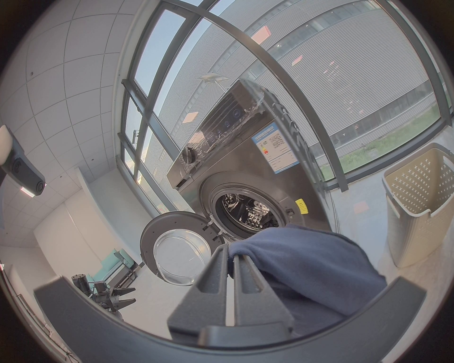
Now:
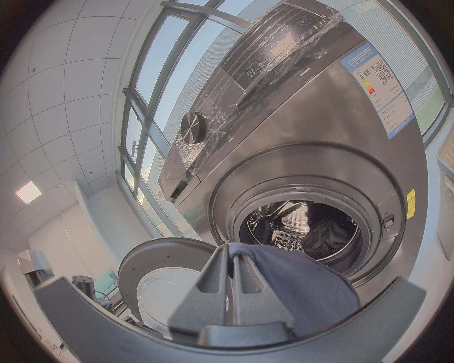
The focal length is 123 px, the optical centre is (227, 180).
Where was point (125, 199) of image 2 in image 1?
[125, 182]
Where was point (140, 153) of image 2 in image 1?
[140, 140]
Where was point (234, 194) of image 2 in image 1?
[211, 188]
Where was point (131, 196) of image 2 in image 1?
[131, 179]
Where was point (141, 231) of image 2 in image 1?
[141, 211]
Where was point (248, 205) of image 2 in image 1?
[217, 194]
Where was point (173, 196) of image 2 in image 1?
[177, 186]
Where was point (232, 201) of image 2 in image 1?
[210, 191]
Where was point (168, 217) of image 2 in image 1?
[167, 198]
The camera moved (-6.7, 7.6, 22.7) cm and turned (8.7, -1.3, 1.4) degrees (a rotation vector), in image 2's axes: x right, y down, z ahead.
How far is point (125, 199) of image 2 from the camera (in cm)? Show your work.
Match in image 1: (125, 182)
Lens distortion: too large to triangulate
Depth ~ 318.2 cm
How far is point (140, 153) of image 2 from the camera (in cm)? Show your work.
Match in image 1: (140, 140)
Lens distortion: too large to triangulate
Depth ~ 194.9 cm
